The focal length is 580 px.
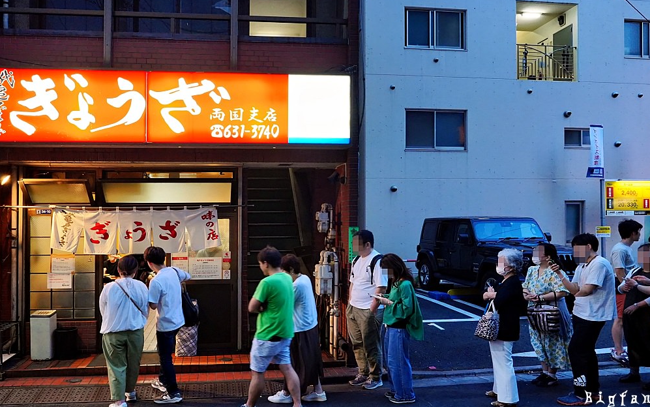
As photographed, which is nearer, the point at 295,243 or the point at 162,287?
the point at 162,287

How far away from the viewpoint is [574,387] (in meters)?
6.75

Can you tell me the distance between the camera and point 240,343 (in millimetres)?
8815

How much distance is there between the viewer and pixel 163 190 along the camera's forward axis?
878cm

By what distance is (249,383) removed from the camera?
753cm

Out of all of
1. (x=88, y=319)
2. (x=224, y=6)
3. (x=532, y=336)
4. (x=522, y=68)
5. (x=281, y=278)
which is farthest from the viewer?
(x=522, y=68)

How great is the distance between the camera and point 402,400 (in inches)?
260

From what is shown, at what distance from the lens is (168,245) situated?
27.4 feet

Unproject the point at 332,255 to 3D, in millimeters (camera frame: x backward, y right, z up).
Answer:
(-8490, 116, -759)

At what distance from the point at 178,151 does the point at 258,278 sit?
3.54m

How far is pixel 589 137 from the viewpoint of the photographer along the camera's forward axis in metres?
17.8

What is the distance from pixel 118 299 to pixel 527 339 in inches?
266

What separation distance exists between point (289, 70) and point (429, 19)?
10.8 metres

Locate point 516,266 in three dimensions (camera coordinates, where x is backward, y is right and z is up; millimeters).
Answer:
(-6239, 2080, -682)

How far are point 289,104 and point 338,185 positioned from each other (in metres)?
1.66

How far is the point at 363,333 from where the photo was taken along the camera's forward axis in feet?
23.6

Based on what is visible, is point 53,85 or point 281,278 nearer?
point 281,278

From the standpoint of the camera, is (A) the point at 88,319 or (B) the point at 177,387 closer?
(B) the point at 177,387

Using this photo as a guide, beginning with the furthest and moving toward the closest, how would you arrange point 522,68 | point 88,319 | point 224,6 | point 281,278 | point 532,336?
point 522,68
point 224,6
point 88,319
point 532,336
point 281,278

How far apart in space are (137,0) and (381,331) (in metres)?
7.67

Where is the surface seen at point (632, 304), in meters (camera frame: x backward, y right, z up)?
(-7.58, 4.06, -1.33)

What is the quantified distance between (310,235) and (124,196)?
14.1ft

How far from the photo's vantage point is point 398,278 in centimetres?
665
